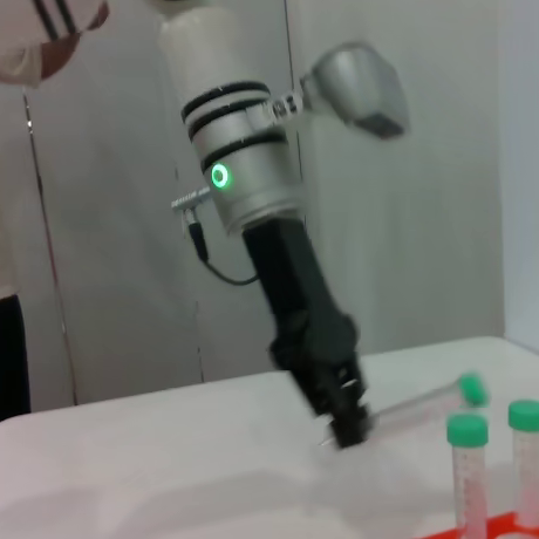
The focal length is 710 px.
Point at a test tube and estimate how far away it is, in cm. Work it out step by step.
Location: (465, 428)
Opposite edges: (454, 476), (485, 476)
Apparent size = 485 - 454 = 31 px
Actual size ~ 1.8 cm
Depth = focal length * actual size / apparent size = 710 * 1.8 / 31 = 41.2 cm
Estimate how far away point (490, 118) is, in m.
1.125
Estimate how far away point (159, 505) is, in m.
0.627
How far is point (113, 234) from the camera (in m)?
2.086
